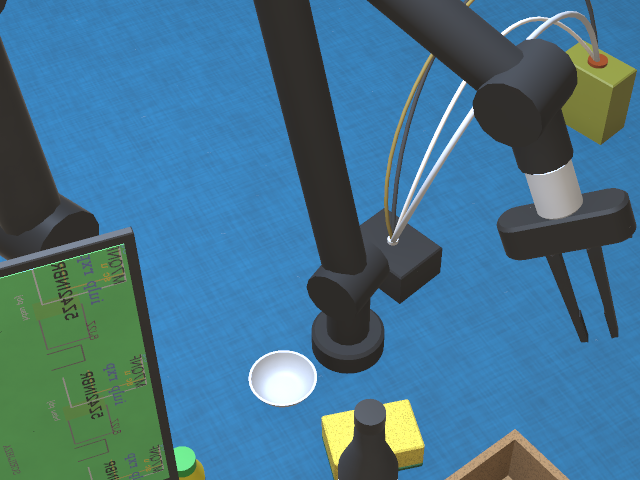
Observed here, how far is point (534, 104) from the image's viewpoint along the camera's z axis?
1010mm

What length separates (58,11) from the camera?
1.93m

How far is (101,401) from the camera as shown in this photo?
1049 millimetres

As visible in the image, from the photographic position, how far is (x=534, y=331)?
4.829 feet

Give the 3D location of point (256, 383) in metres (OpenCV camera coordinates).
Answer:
(-0.075, 0.169, 1.407)

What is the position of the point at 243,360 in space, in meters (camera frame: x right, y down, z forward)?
(-0.093, 0.146, 1.447)

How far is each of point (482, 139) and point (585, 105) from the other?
5.95 inches

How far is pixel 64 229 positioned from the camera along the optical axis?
53.68 inches

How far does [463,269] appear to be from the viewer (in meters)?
1.54

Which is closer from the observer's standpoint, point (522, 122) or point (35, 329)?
point (35, 329)

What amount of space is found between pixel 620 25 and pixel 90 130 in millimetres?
845

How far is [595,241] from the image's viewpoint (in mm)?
1102

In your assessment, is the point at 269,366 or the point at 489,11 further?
the point at 489,11

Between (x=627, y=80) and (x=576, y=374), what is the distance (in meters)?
0.45

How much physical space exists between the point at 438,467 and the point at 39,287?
23.15 inches

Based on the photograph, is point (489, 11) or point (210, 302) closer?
point (210, 302)

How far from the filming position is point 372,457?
1.14 meters
